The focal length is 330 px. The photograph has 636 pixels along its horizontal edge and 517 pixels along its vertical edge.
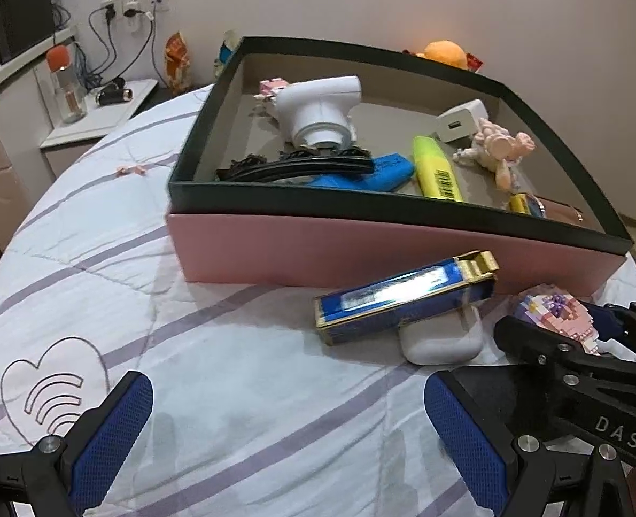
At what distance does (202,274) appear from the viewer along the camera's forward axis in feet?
0.483

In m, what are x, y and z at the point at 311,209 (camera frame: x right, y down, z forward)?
(-0.002, -0.018, 0.123)

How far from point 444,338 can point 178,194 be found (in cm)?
12.6

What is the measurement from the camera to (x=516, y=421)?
11.5cm

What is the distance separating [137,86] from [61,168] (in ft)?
1.244

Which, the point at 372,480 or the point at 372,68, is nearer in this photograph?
the point at 372,480

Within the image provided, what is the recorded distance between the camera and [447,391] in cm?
9.3

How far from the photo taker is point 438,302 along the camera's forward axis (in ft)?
0.432

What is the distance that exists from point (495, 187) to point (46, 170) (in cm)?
111.3

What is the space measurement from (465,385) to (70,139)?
3.376 ft

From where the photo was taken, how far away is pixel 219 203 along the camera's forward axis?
119mm

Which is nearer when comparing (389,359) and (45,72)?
(389,359)

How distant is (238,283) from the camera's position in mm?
153

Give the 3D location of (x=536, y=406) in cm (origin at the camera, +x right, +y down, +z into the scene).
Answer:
(10.5, 6.6, 11.8)

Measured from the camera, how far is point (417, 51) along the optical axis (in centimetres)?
96.9

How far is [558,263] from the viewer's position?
0.151 m

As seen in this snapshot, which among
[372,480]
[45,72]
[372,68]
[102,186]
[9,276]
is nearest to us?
[372,480]

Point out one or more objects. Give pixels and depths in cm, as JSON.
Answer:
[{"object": "pink box", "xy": [400, 259], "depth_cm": 14.4}, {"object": "round quilted table", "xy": [186, 355], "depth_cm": 12.7}, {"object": "white earbud case", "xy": [437, 337], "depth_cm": 13.7}]
